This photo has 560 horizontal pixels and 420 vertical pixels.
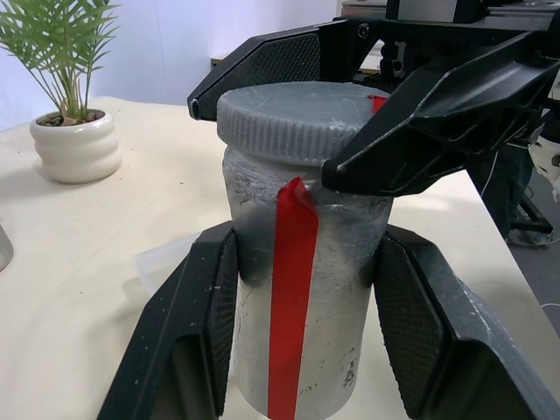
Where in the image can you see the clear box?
[163, 260]

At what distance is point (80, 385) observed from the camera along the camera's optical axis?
0.741 ft

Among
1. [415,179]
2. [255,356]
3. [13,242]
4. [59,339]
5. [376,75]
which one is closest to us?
[415,179]

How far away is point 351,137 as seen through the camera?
0.07 m

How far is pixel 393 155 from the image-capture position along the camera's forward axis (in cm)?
6.6

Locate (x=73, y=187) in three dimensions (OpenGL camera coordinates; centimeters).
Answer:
(-27.8, 3.0, -45.6)

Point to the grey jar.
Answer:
(306, 288)

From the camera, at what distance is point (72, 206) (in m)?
0.42

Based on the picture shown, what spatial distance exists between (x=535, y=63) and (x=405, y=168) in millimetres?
52

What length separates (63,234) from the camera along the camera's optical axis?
1.211 ft

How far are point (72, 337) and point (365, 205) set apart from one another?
0.27 meters

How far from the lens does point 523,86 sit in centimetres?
7.7

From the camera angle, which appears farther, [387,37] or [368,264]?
[387,37]

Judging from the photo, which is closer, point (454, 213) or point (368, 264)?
point (368, 264)

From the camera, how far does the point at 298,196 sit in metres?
0.07

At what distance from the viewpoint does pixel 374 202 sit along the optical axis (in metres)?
0.08

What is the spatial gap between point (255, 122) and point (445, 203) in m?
0.43

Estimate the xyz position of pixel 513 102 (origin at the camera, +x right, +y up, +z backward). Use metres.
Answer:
(0.051, 0.024, -0.075)

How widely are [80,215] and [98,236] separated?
0.06m
